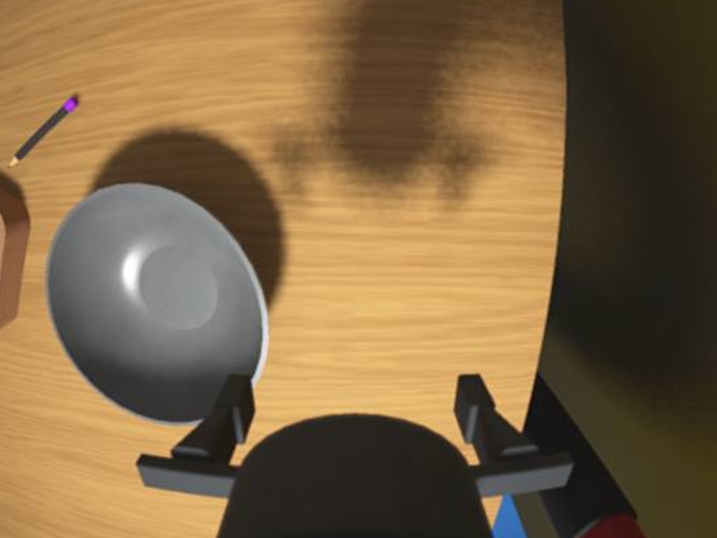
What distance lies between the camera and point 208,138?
238 millimetres

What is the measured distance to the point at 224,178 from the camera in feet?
0.805

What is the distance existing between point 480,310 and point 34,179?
346 mm

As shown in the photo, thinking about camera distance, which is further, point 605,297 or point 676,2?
point 605,297

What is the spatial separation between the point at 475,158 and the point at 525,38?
88mm

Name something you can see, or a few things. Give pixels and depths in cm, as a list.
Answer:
- bowl (155,302): 26.5 cm
- pencil (44,130): 22.6 cm

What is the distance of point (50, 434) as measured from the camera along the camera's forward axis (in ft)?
1.022

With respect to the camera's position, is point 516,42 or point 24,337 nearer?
point 516,42

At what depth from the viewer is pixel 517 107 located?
0.761 ft

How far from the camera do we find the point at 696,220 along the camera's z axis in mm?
359

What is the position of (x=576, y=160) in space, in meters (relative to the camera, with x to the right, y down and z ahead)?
(0.389, -0.192, 0.648)

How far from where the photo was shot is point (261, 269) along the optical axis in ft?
0.859

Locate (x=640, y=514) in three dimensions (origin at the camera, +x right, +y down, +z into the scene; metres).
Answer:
(0.383, 0.335, 0.398)

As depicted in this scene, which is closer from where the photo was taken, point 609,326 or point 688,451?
point 688,451

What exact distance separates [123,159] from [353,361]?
8.31 inches

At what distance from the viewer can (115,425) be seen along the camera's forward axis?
0.992 ft

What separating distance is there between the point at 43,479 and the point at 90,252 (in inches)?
13.09

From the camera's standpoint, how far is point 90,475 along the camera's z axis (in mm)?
324
